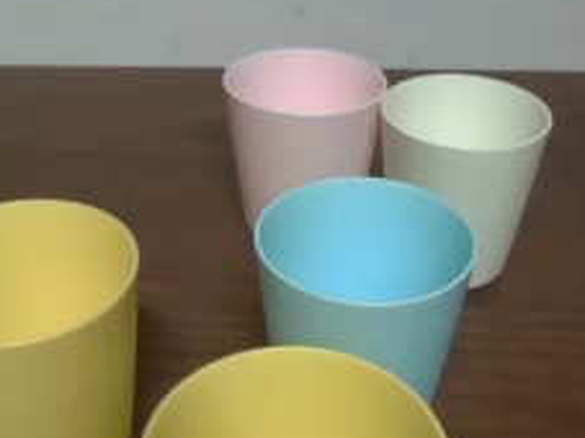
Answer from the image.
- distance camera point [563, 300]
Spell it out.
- thirty-nine centimetres
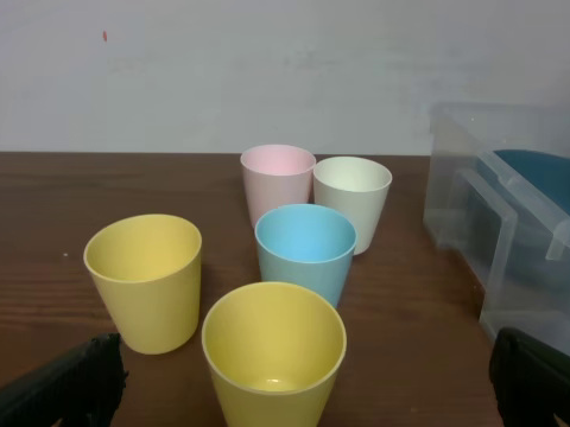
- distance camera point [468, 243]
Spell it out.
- thirty-eight centimetres
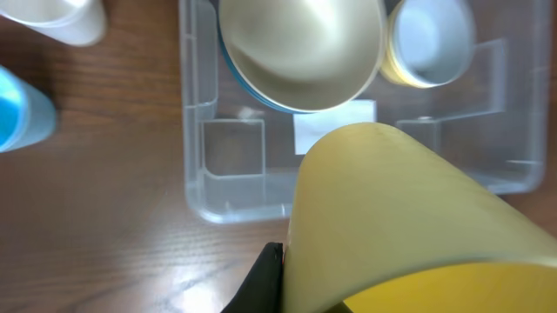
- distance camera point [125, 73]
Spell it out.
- thirty-one centimetres
